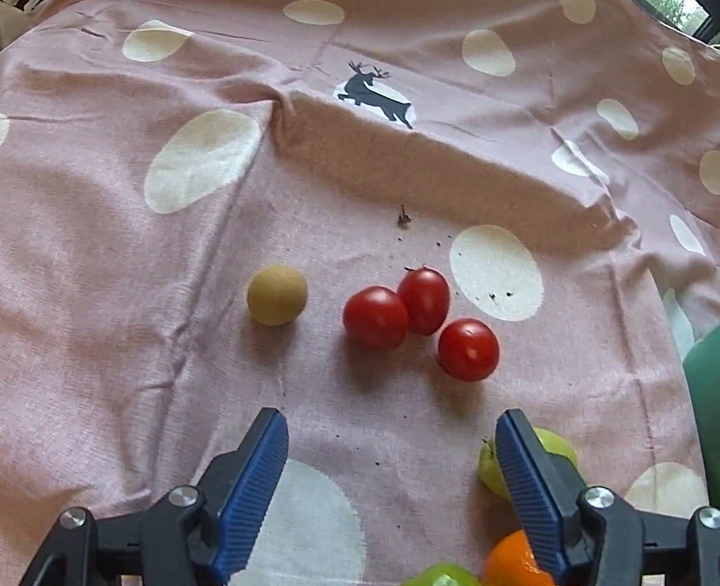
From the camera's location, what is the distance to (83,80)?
0.215m

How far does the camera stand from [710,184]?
16.37 inches

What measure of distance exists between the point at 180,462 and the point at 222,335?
5.8 cm

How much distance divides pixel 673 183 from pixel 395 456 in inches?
20.89

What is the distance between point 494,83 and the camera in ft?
1.210

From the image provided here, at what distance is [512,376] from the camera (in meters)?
0.198

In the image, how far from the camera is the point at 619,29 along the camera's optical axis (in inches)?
15.88

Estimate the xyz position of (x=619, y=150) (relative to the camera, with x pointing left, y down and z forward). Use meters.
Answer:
(-0.308, -0.178, 0.398)

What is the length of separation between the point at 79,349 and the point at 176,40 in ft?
0.857

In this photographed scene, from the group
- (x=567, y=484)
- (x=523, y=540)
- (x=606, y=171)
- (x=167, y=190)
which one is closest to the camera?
(x=567, y=484)

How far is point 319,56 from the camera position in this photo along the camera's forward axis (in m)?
0.317

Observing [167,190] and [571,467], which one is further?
[167,190]

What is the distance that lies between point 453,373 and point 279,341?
0.080 meters

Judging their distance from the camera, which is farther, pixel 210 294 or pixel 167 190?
pixel 167 190

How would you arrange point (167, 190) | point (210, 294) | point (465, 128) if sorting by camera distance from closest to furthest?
point (210, 294)
point (167, 190)
point (465, 128)

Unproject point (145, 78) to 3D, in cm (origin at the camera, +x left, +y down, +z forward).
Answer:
(15.2, -14.9, 22.6)

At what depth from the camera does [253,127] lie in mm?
197

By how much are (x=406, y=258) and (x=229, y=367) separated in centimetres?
11.3

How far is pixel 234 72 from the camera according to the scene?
0.820 feet

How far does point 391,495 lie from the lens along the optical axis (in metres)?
0.149

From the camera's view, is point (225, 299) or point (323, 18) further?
point (323, 18)

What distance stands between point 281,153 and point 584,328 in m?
0.213

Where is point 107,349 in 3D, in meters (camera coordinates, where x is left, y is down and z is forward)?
(0.097, 0.020, 0.133)
